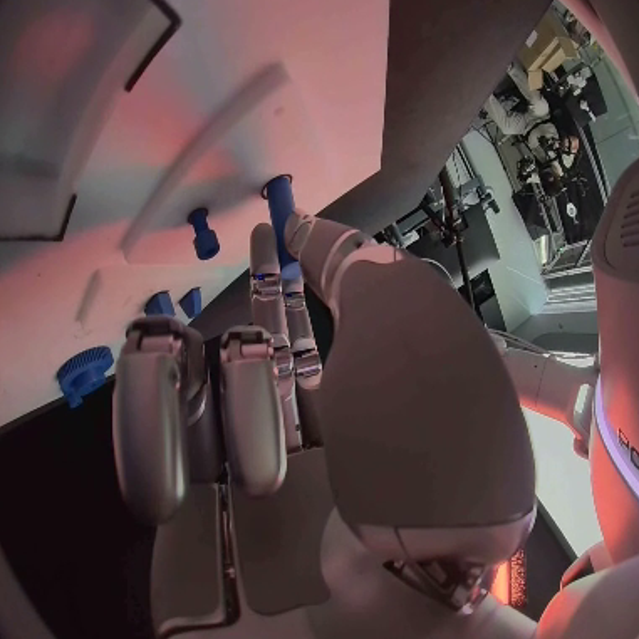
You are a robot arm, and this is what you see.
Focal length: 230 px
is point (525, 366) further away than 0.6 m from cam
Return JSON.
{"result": false}
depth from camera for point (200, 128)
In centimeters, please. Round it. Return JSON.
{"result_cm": 7}
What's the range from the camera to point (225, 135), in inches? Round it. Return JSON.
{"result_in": 3}
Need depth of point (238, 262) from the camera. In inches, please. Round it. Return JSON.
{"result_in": 8}
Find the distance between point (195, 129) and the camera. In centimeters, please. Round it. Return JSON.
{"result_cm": 7}
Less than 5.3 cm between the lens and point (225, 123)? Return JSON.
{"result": false}
